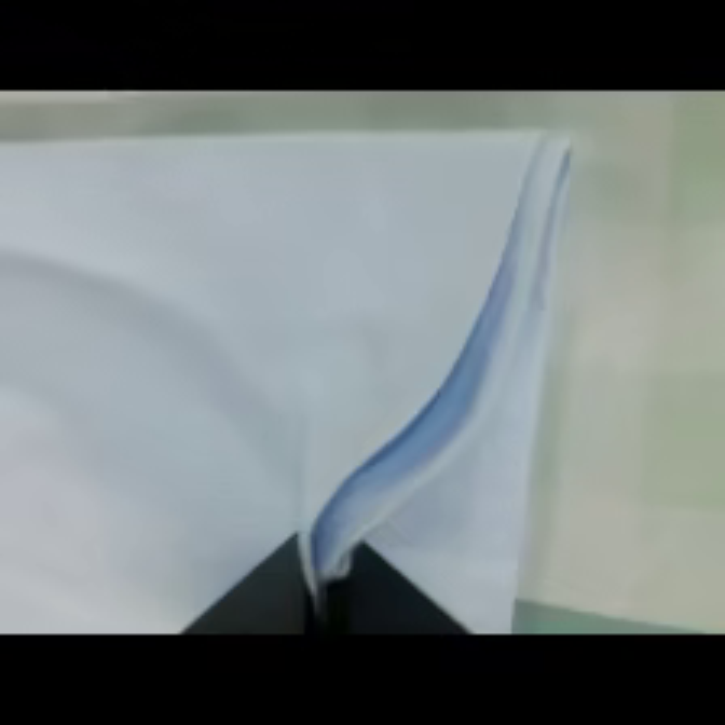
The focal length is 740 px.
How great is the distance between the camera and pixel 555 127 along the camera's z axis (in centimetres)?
18.8

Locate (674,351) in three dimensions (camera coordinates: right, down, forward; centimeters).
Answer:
(9.4, -1.4, 19.5)

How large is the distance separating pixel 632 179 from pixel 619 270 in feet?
0.07

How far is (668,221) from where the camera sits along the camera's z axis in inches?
7.24

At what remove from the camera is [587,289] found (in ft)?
0.65

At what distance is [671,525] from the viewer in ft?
0.69

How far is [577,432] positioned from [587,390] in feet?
0.04

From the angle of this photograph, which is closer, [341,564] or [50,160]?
[341,564]

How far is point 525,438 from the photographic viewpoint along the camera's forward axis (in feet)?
0.73

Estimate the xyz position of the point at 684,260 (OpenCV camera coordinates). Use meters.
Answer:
(0.092, -0.036, 0.186)

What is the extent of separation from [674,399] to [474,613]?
0.10 m

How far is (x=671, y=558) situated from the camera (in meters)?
0.21

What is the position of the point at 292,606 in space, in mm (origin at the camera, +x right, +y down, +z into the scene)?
(-4, 39, 142)

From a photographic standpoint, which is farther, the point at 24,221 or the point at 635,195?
the point at 24,221

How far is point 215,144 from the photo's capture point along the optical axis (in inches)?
9.05

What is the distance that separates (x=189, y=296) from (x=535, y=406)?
0.377 feet

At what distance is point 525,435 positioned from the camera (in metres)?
0.22

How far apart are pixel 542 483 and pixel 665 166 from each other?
94mm

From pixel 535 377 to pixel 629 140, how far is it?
66mm

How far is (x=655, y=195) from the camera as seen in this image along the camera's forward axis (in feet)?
0.60
